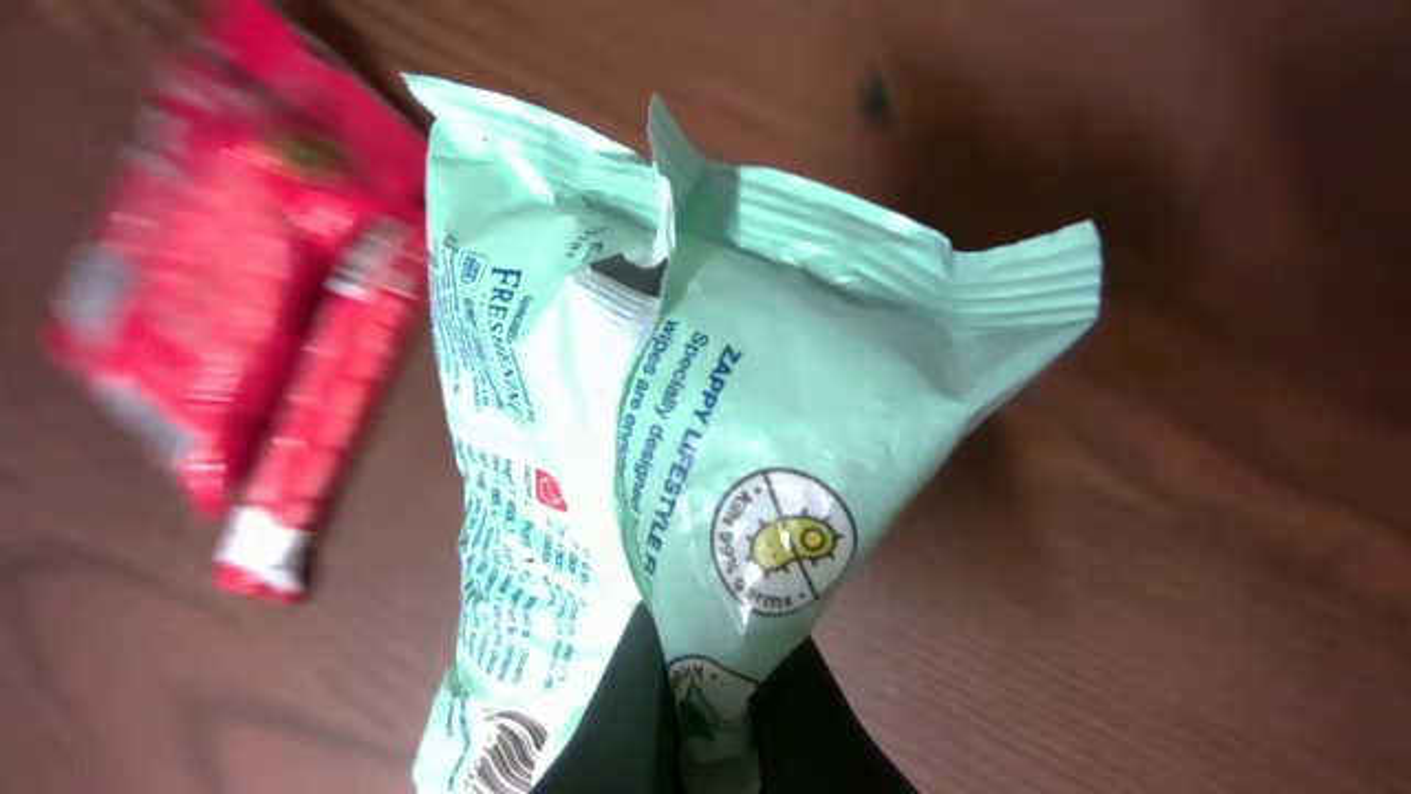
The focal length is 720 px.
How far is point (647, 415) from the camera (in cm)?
7.9
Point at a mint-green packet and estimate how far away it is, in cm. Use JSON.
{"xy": [733, 351], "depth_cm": 7.8}
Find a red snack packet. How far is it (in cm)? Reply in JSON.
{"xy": [272, 162], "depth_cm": 23.6}
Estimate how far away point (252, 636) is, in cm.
26.6
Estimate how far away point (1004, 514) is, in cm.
20.5
